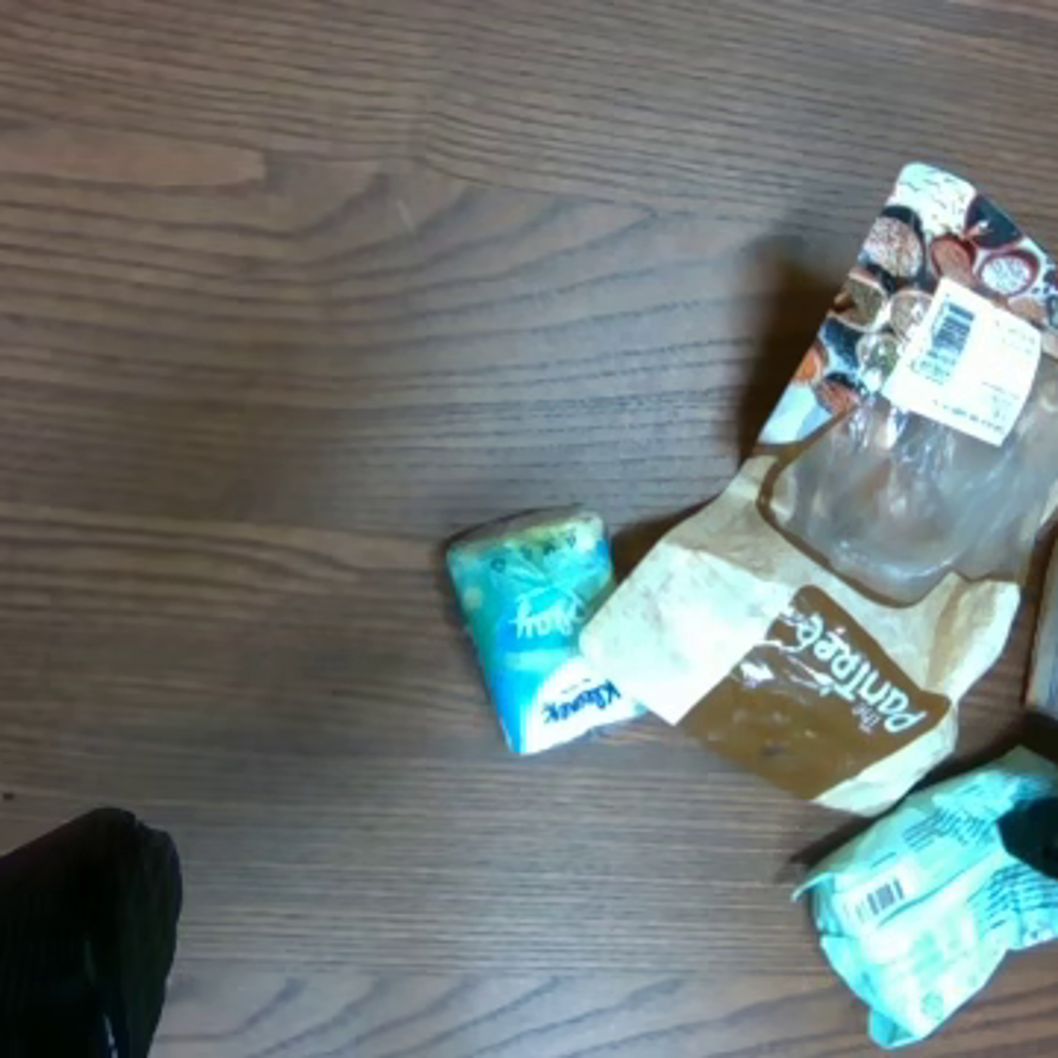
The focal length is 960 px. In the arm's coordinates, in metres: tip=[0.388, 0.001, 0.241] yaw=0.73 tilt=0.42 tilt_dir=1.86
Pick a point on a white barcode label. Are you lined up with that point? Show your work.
White barcode label: pixel (971, 354)
Spot straight below the gripper: (487, 586)
Gap right in the picture ≈ 0.146 m
Gap up in the picture ≈ 0.075 m
Picture right, in the arm's axes = (cos(yaw), sin(yaw)) = (cos(0.73), sin(0.73)) = (0.745, 0.667)
Picture up, in the arm's axes = (-sin(yaw), cos(yaw)) = (-0.667, 0.745)
Move = gap right × picture right + gap up × picture up = 0.146 × (0.745, 0.667) + 0.075 × (-0.667, 0.745) = (0.059, 0.153) m
Goal = tip + move = (0.388, 0.001) + (0.059, 0.153) = (0.447, 0.154) m
Distance to move = √(0.059² + 0.153²) = 0.164 m
Lined up (within 0.02 m)? 0.164 ≥ 0.02, so no
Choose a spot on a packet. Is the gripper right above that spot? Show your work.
Packet: pixel (800, 630)
Spot straight below the gripper: (487, 586)
Gap right in the picture ≈ 0.098 m
Gap up in the picture ≈ -0.013 m
Picture right, in the arm's axes = (cos(yaw), sin(yaw)) = (cos(0.73), sin(0.73)) = (0.745, 0.667)
Picture up, in the arm's axes = (-sin(yaw), cos(yaw)) = (-0.667, 0.745)
Move = gap right × picture right + gap up × picture up = 0.098 × (0.745, 0.667) + (-0.013) × (-0.667, 0.745) = (0.082, 0.056) m
Goal = tip + move = (0.388, 0.001) + (0.082, 0.056) = (0.470, 0.057) m
Distance to move = √(0.082² + 0.056²) = 0.099 m
Lined up (within 0.02 m)? 0.099 ≥ 0.02, so no
